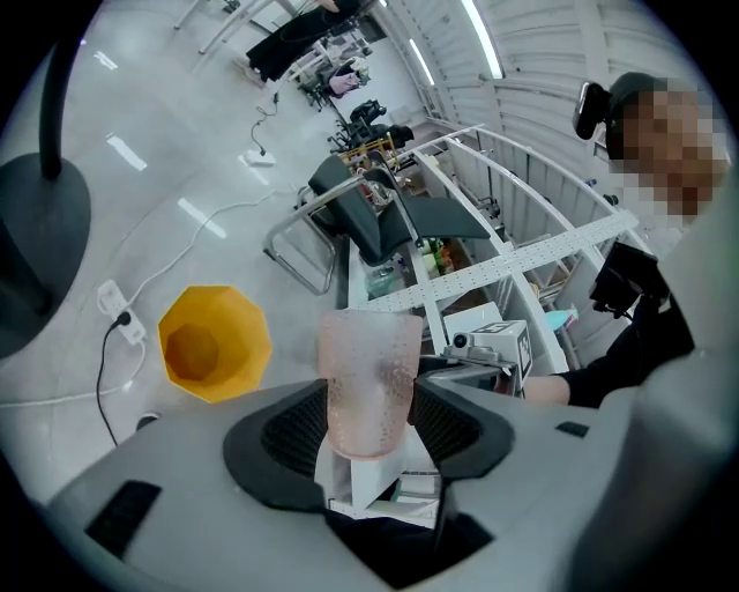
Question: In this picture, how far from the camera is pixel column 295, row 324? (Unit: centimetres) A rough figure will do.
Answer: It's about 78 cm away.

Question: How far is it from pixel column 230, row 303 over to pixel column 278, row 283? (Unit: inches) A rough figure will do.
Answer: That's roughly 18 in.

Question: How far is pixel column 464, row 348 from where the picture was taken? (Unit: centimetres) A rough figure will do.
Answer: Around 19 cm.

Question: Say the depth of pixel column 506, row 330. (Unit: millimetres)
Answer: Looks like 174 mm.

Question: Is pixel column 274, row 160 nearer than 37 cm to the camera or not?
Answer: No

